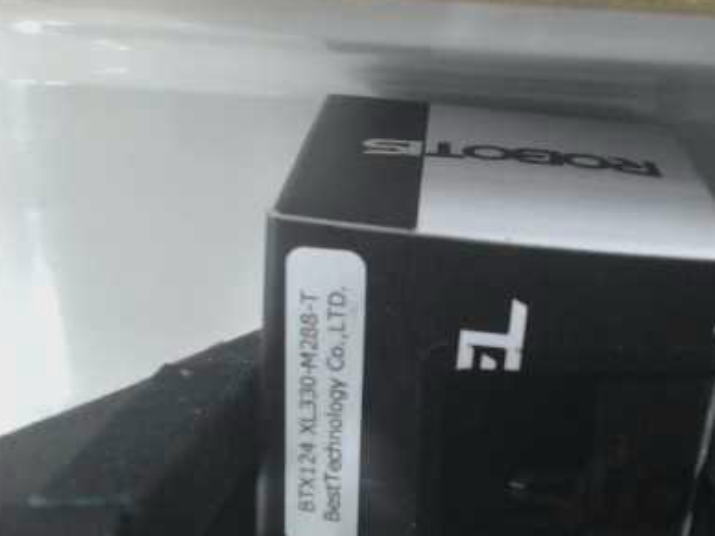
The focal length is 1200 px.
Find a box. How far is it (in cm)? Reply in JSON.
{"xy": [501, 289], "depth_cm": 12.0}
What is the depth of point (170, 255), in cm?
18.0
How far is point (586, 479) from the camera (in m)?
0.130
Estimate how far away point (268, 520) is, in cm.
13.5
